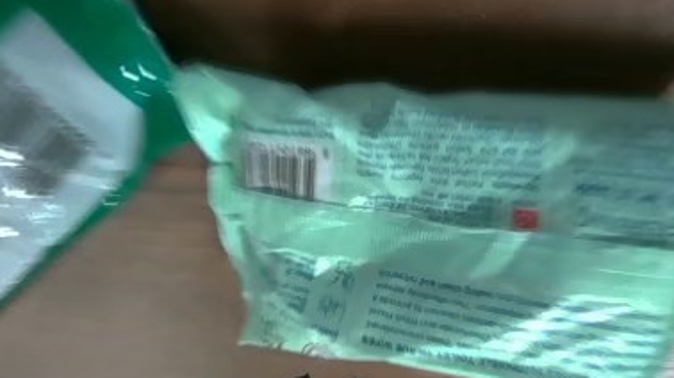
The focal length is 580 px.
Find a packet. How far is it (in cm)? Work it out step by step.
Position in the image: (475, 234)
Endpoints: (466, 375), (484, 94)
Apparent span = sqrt((484 - 466)**2 + (375 - 94)**2) = 282 px
Actual span ~ 6.1 cm
Distance from the camera = focal length * actual span / apparent span = 580 * 6.1 / 282 = 12.5 cm
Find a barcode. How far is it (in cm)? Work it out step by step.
Position in the image: (280, 166)
Endpoints: (278, 195), (281, 146)
Apparent span = sqrt((281 - 278)**2 + (195 - 146)**2) = 49 px
Actual span ~ 1.2 cm
Distance from the camera = focal length * actual span / apparent span = 580 * 1.2 / 49 = 14.2 cm
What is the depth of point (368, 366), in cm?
20.1
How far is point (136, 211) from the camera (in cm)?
19.5
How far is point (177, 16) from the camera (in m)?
0.155
